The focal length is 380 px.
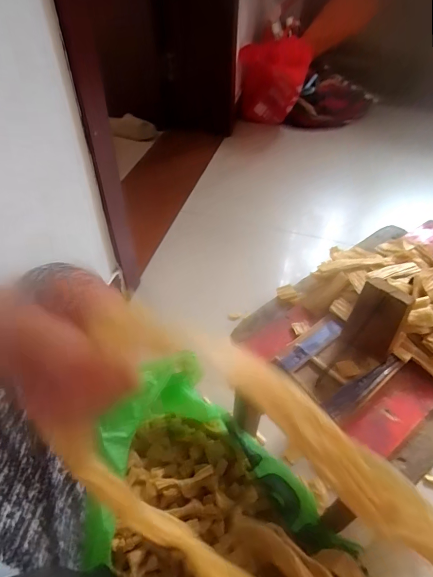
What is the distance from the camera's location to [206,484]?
20.96 inches

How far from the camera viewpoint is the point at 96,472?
0.214 m

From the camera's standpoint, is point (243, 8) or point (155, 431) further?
point (243, 8)

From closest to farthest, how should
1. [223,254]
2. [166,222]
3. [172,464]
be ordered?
[172,464], [166,222], [223,254]

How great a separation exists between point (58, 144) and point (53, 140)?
0.061 feet

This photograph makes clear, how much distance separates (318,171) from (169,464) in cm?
135.3

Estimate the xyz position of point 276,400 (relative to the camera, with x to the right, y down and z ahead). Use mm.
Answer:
(24, 45, 153)

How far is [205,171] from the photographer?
1433 mm

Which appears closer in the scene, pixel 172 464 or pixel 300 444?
pixel 300 444

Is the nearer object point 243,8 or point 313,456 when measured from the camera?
point 313,456

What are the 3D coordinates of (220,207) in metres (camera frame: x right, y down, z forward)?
(0.014, -0.310, 1.432)

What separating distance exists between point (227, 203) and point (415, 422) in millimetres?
1199

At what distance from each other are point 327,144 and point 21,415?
1.559 m

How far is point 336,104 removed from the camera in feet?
5.554

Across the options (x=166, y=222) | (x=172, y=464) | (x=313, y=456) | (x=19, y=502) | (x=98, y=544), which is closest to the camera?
(x=313, y=456)

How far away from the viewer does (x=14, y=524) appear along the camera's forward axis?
33.6cm

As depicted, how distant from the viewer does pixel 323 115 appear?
171.6 cm

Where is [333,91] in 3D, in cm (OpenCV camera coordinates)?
(52.0, -87.4, 166.8)

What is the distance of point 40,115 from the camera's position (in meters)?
0.605

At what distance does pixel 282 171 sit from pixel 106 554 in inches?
56.40

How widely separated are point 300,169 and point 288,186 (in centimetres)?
9.8

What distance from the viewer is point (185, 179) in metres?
1.344

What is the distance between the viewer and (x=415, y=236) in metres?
0.539
